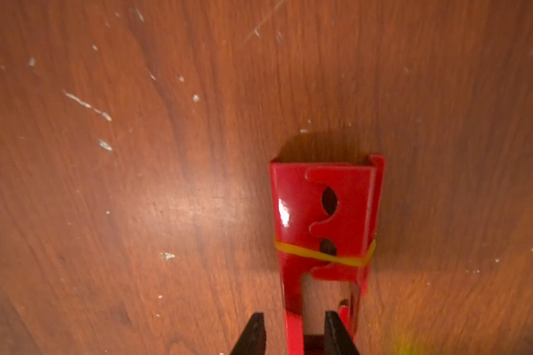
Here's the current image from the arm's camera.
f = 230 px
### sideways offset the red pruning pliers seen at (325,209) vs gripper
[metres]
Right: 0.009 metres.

### According to the camera on the gripper, do we move up or down to point at the red pruning pliers seen at (325,209)?
Up.

### How deep is the red pruning pliers seen at (325,209) relative to the fingertips, in the gripper's pointing direction? [metres]
0.013 metres.

